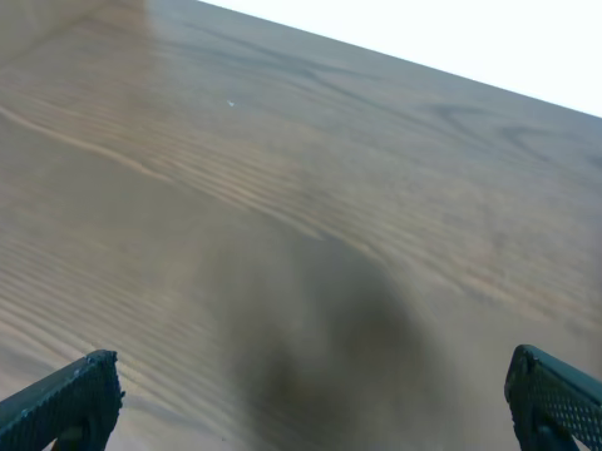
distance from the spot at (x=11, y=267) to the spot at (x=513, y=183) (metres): 0.492
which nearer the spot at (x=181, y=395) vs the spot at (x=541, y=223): spot at (x=181, y=395)
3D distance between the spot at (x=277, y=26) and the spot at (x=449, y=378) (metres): 0.535
